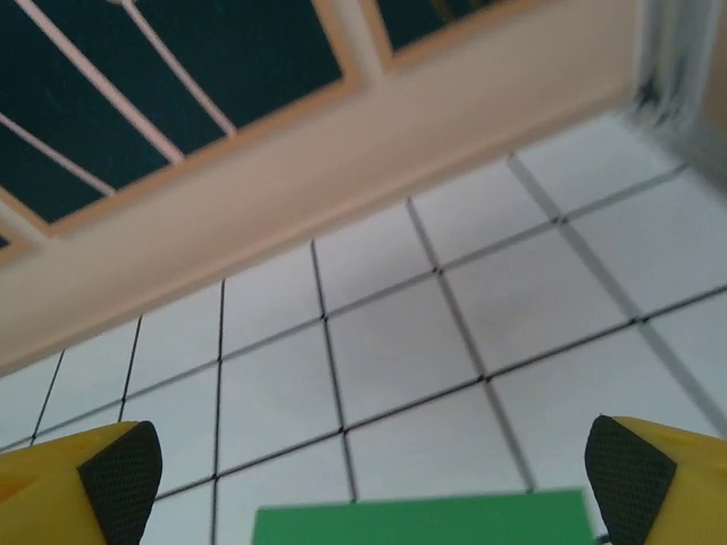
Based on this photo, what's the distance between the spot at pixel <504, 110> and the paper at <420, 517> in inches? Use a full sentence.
In the real scene, the spot at pixel <504, 110> and the paper at <420, 517> are separated by 13.8 inches, point to point.
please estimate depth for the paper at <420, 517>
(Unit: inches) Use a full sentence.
From the lens, the paper at <420, 517> is about 9.9 inches away.
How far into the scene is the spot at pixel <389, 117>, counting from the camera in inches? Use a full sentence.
From the lens, the spot at pixel <389, 117> is about 15.9 inches away.
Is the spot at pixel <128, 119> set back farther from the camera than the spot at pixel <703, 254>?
yep
